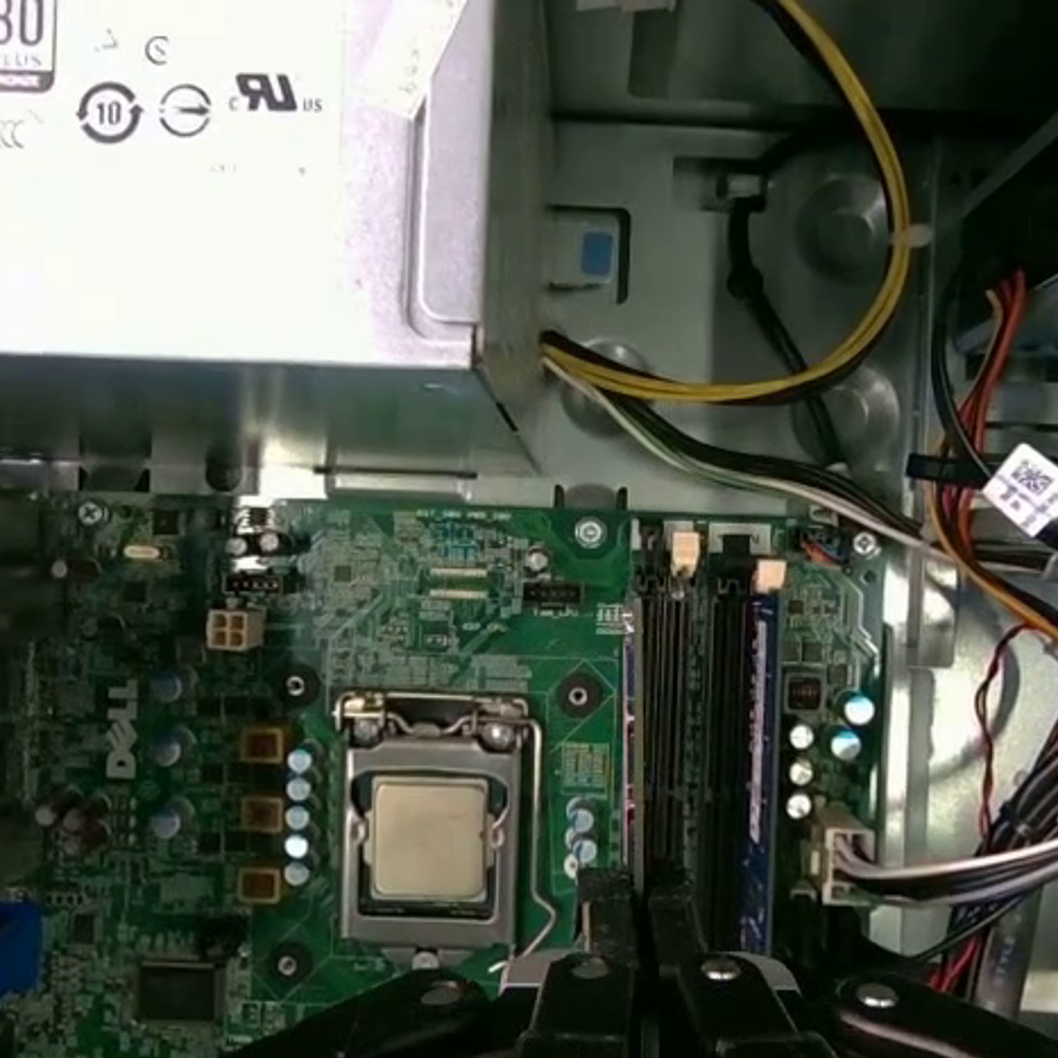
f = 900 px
Before I do anything, I need to know how wide the processor seen at (x=431, y=832) is. Reply in plain English. Answer: The processor seen at (x=431, y=832) has a width of 0.031 m.
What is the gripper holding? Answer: The gripper doesn't appear to be holding anything.
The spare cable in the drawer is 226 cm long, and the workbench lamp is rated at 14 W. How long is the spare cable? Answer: The spare cable is 226 cm long.
Which is the more faraway one, the grey power supply seen at (x=155, y=207) or the green board seen at (x=431, y=594)? Reply in plain English. Answer: In this photo, of the grey power supply seen at (x=155, y=207) and the green board seen at (x=431, y=594), the more distant one is the green board.
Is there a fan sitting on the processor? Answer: No, its top is bare.
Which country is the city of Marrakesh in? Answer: Morocco
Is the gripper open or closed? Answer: The gripper looks closed or nearly closed, with its fingertips close together.
